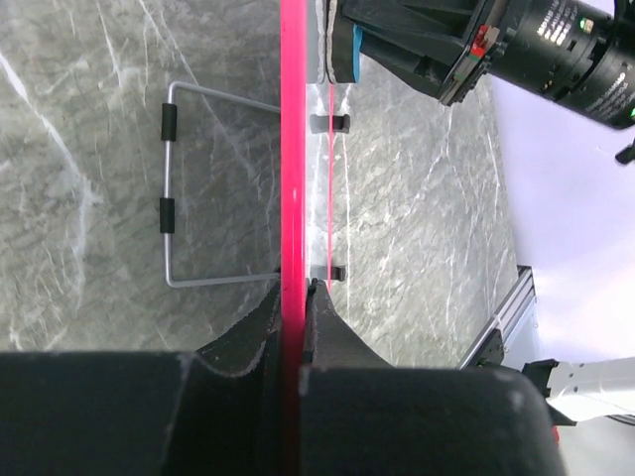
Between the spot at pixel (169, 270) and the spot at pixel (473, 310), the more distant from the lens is the spot at pixel (473, 310).
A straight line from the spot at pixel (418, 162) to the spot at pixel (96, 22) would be 15.0 inches long.
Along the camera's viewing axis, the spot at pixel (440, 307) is 22.4 inches out.
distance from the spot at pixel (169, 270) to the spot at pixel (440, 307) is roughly 16.1 inches
